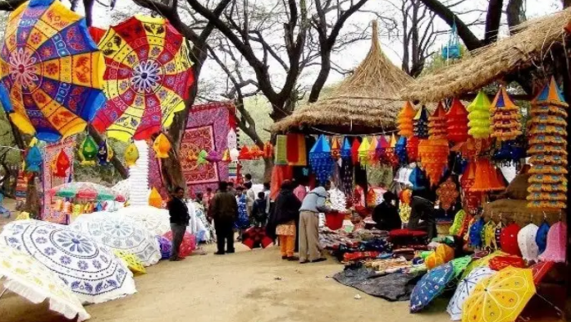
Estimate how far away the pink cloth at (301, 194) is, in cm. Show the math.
Edges: (306, 186), (299, 201)
Physical size ~ 32.6 cm
Size in the image = sqrt((306 - 299)**2 + (201 - 186)**2) = 17 px
Focal length ~ 560 px
Depth = focal length * physical size / size in the image = 560 * 32.6 / 17 = 1073.9 cm
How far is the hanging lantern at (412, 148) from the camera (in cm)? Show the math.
Edges: (413, 135), (411, 161)
Physical size ~ 37.7 cm
Size in the image = sqrt((413 - 411)**2 + (161 - 135)**2) = 26 px
Depth = focal length * physical size / size in the image = 560 * 37.7 / 26 = 812.0 cm
